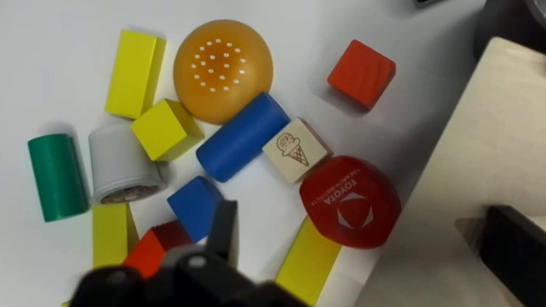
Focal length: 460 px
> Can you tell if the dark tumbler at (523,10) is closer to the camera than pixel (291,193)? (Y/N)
Y
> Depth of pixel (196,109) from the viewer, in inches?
I'd say 11.9 in.
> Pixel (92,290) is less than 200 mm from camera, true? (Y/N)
Y
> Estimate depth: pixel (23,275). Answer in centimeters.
Estimated at 35.3 cm.
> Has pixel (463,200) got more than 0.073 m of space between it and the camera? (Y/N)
Y
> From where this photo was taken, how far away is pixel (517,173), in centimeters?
Close to 15.3 cm.
